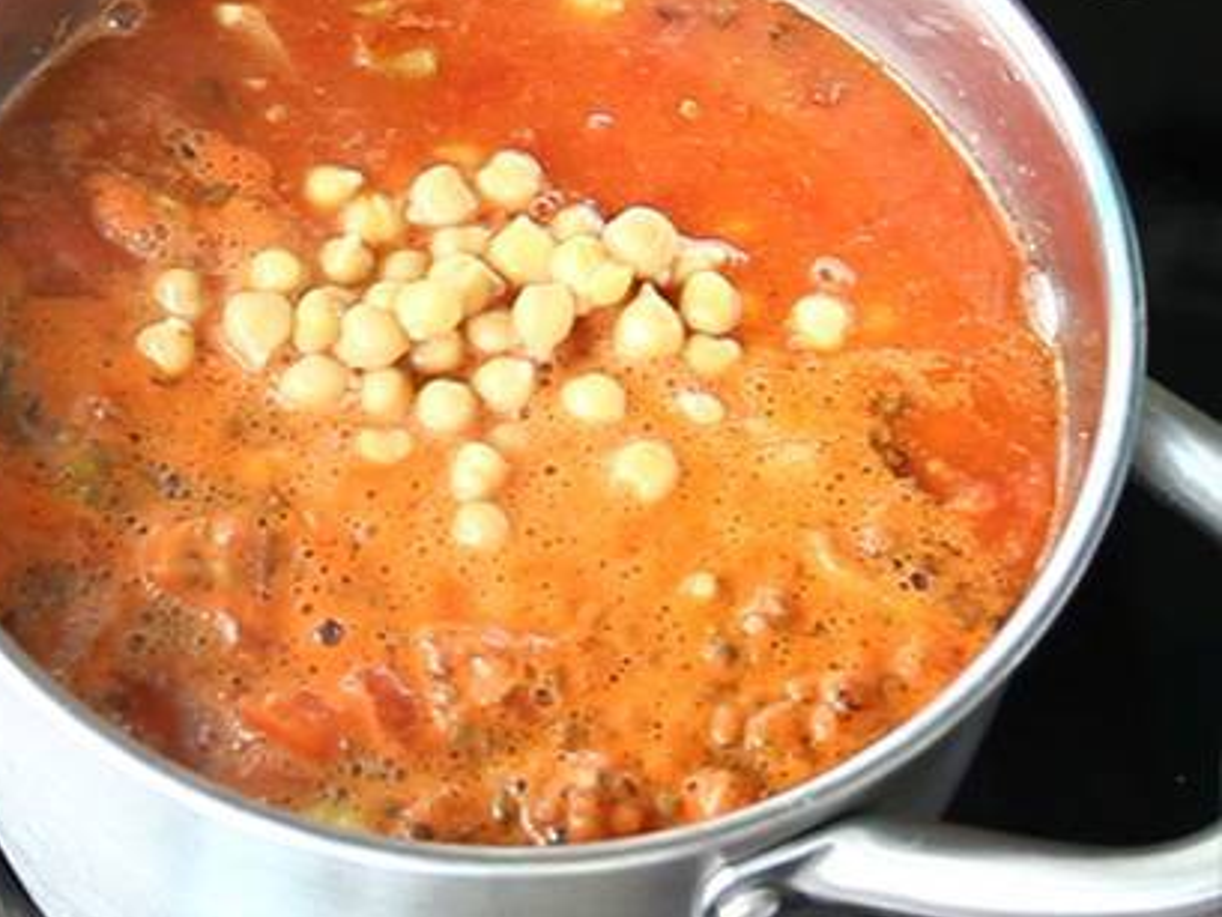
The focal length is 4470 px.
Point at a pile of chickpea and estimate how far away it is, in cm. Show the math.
Location: (473, 318)
Edge pixels: (144, 330), (850, 324)
Apparent size = sqrt((850 - 144)^2 + (330 - 324)^2) = 706 px
True size ≈ 13.2 cm
Depth = focal length * true size / apparent size = 4470 * 13.2 / 706 = 83.6 cm
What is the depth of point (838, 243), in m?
0.862
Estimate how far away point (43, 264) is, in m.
0.845
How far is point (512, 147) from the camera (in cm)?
86.9
